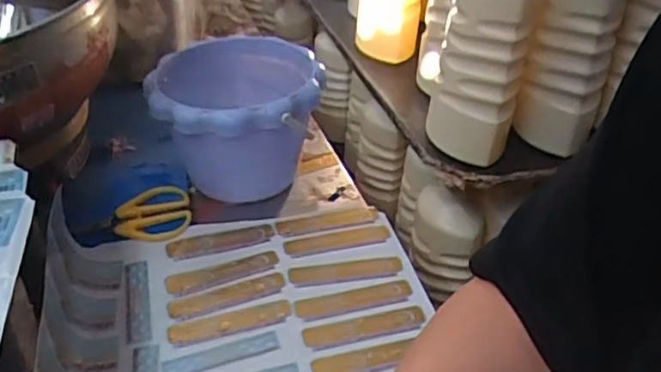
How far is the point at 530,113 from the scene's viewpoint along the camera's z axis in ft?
1.961

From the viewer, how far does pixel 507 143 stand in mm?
611

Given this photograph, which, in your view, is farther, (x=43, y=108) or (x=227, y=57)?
(x=227, y=57)

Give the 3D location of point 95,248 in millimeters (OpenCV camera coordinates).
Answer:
(-197, 52, 546)

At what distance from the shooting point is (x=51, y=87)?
471 millimetres

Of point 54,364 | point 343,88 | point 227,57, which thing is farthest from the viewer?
point 343,88

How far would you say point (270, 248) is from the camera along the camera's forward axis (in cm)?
55.9

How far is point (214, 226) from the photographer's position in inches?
22.38

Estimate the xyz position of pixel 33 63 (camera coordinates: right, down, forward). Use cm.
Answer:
(-20.1, -8.4, 44.3)

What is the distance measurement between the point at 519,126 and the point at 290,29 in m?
0.861

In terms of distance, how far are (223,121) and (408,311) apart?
20.4 centimetres

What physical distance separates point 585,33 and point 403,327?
0.990 feet

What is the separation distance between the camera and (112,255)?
544 mm

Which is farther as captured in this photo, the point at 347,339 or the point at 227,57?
the point at 227,57

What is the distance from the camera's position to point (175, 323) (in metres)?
0.492

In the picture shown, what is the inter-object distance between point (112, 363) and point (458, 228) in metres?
0.374

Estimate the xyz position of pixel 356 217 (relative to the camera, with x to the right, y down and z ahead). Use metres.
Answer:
(0.024, 0.028, 0.591)

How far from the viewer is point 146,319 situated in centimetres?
49.5

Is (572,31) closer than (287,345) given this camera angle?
No

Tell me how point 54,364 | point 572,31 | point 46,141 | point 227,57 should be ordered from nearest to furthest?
point 54,364 → point 46,141 → point 572,31 → point 227,57

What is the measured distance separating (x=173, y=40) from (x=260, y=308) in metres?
0.394

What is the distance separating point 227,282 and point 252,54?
23.1cm

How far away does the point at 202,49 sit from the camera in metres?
0.630
